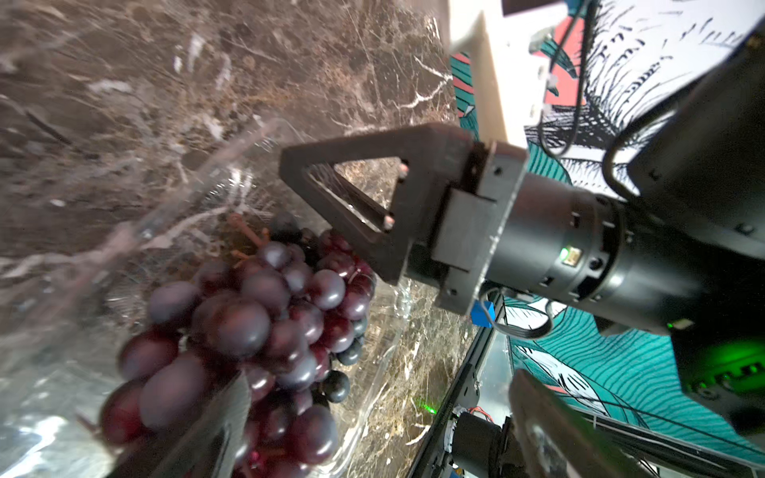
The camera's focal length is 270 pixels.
Which direction along each gripper axis, and how far, to get the fingertips on the container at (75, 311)? Report lengths in mm. Use a full sentence.
Answer:
The move that takes the tool tip to the container, in its own frame, is 136 millimeters left, 3 millimeters up and 31 millimeters forward.
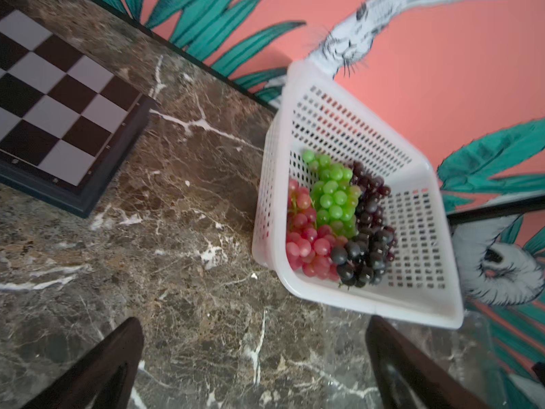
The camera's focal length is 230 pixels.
Which direction along each gripper axis, and how far, to get the fingertips on the white basket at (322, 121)? Report lengths in mm. Use a full sentence.
Answer:
The move that takes the tool tip to the white basket, in its own frame, is 112 millimeters right, 26 millimeters up and 312 millimeters forward.
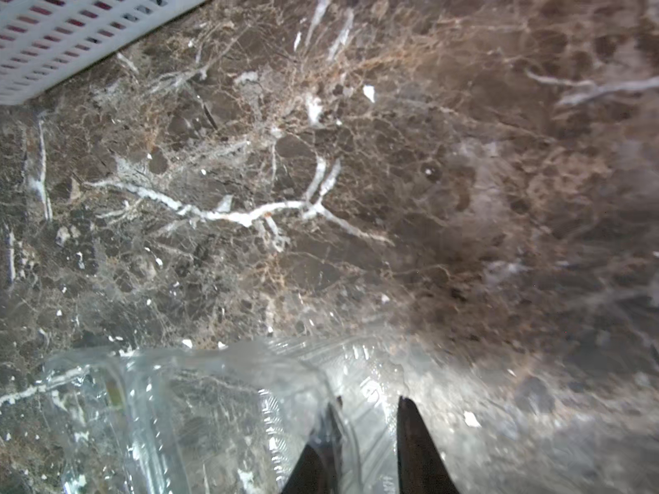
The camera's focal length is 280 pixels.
Which direction along each gripper axis, and how far, to get the fingertips on the white basket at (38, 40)? Report lengths in mm. Use a full sentence.
Answer:
The move that takes the tool tip to the white basket, in its own frame, is 191 millimeters left, 120 millimeters up and 131 millimeters forward.
